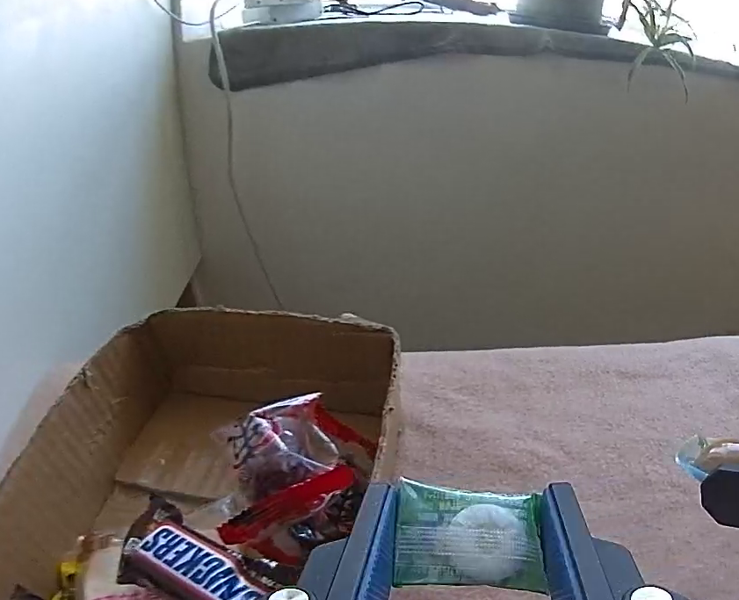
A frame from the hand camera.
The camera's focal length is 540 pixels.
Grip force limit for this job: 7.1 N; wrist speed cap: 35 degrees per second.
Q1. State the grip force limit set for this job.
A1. 7.1 N

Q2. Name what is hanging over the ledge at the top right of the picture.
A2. A green leafy plant

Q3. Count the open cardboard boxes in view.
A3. There is one open cardboard box.

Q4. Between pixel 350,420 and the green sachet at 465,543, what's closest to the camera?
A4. Comparing pixel 350,420 with the green sachet at 465,543, the nearer to the camera is the green sachet at 465,543.

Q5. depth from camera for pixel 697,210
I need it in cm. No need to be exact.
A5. From where the picture was taken, pixel 697,210 is about 72 centimetres away.

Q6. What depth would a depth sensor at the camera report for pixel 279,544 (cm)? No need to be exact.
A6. Seen from the camera, pixel 279,544 lies at a depth of 20 centimetres.

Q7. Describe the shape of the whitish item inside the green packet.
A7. Round

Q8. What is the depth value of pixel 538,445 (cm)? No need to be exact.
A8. The depth of pixel 538,445 is 29 centimetres.

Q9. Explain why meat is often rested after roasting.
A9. Resting helps the meat keep more of its juices when it is cut.

